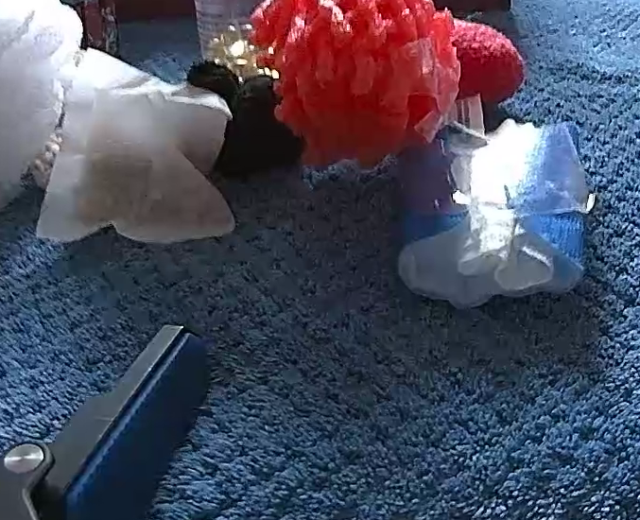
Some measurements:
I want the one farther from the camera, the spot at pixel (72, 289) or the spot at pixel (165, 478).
The spot at pixel (72, 289)

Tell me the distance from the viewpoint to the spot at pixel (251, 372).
About 11.7 cm

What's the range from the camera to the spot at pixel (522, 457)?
About 9.4 cm

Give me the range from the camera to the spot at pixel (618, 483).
About 8.6 cm

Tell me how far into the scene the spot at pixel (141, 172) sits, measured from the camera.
About 15.4 cm

